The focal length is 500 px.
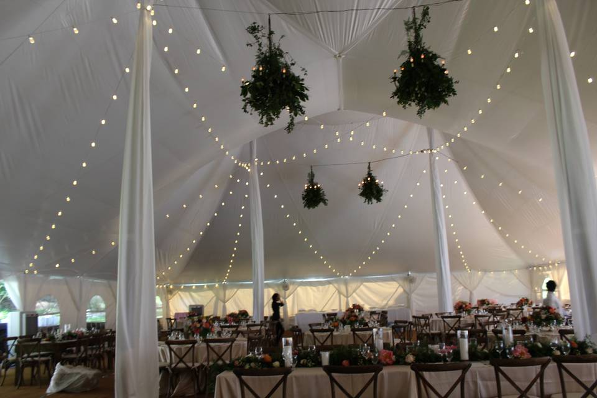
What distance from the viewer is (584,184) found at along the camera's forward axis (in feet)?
16.8

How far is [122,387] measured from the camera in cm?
448

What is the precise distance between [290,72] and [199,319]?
434 cm

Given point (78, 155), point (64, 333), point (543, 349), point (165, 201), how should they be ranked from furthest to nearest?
point (165, 201) → point (64, 333) → point (78, 155) → point (543, 349)

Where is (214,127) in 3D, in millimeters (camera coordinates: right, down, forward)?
(-1574, -1351, 9461)

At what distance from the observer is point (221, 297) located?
18703mm

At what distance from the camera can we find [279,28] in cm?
793

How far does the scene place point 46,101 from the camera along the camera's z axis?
636cm

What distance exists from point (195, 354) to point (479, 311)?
25.1ft

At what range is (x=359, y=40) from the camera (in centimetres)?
855

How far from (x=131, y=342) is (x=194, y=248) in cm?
1183

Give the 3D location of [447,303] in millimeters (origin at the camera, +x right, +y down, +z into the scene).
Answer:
(3746, 2620, 12648)

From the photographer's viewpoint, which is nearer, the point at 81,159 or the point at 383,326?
the point at 81,159

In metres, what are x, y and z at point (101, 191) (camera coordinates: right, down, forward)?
(-3.45, -0.14, 8.80)

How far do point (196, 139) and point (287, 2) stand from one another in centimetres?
318

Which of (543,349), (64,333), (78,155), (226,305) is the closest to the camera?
(543,349)

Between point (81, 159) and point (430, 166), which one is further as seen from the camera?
point (430, 166)

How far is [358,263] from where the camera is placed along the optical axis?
17.4 m

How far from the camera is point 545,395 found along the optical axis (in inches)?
170

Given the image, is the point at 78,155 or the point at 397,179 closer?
the point at 78,155

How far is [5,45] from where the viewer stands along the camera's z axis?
17.6ft

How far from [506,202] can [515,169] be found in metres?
1.62

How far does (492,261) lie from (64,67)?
14.9 m
